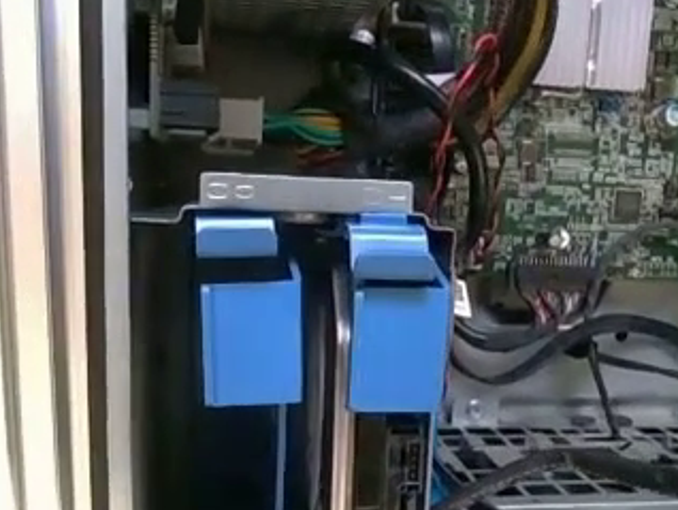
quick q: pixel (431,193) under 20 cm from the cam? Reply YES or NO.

NO

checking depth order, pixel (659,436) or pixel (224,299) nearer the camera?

Pixel (224,299) is in front.

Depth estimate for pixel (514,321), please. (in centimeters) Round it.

Around 33 cm.

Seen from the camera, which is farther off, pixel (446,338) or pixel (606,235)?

That would be pixel (606,235).

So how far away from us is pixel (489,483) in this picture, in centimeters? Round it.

Looks like 25 cm.

